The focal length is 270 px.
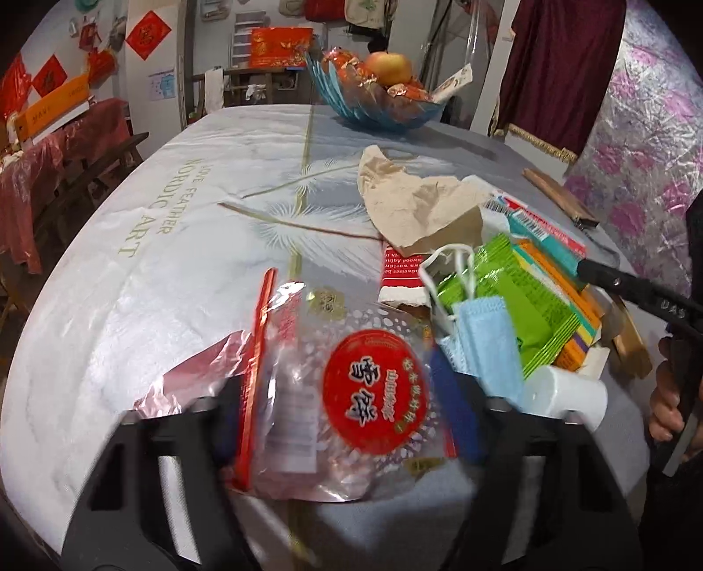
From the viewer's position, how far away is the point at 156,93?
1287 mm

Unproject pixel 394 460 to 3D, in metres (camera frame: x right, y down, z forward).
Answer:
(0.015, 0.065, 0.081)

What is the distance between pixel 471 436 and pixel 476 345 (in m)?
0.05

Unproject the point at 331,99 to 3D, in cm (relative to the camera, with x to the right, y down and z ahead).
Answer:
(-3.5, -31.1, 38.7)

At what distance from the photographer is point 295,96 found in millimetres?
1650

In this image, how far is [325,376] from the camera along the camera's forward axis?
0.09 m

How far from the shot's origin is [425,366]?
0.10 meters

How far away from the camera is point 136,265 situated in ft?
0.50

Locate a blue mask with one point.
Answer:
[487,342]

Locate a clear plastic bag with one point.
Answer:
(346, 395)

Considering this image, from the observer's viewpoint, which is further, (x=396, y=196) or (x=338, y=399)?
(x=396, y=196)

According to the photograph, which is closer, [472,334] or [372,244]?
[472,334]

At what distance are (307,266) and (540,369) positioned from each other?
155mm

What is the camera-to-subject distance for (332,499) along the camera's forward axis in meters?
0.07

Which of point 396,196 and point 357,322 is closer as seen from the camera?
point 357,322

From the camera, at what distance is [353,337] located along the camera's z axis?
0.10m

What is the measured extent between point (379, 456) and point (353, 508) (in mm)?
36

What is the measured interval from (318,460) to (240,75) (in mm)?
2158

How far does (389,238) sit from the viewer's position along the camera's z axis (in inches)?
6.16
